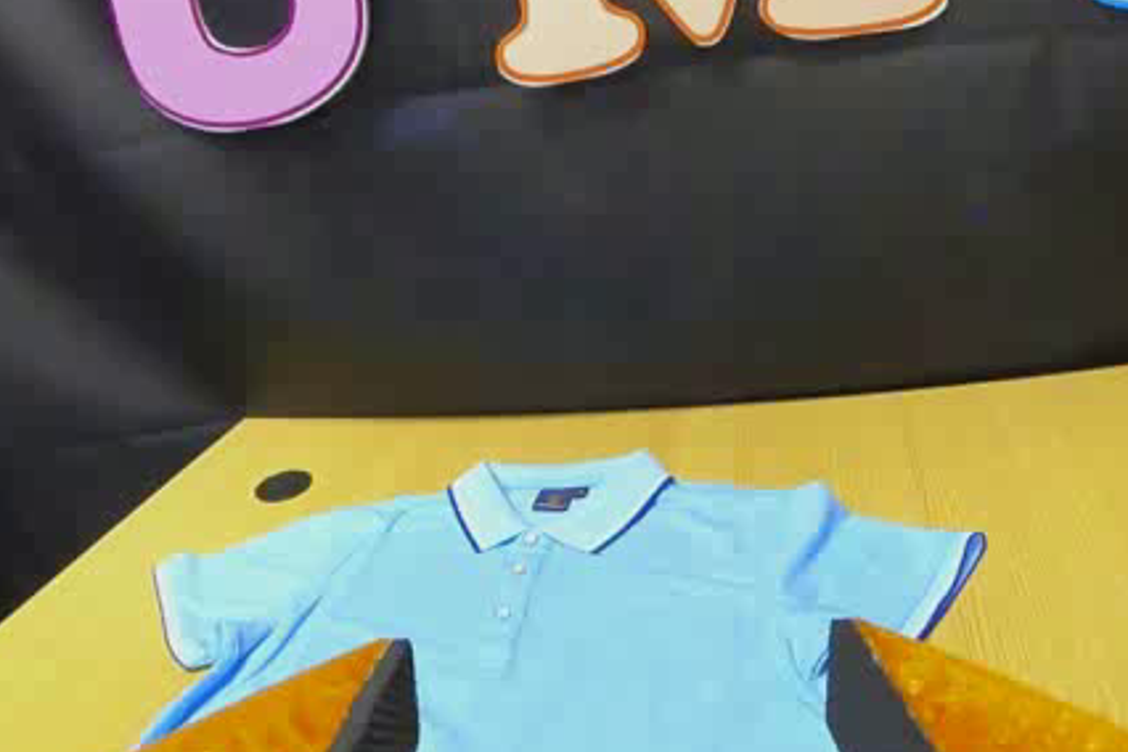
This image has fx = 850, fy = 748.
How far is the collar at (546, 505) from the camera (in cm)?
64.8
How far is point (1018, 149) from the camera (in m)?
0.629
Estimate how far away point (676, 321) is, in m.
0.719
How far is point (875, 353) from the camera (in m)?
0.709
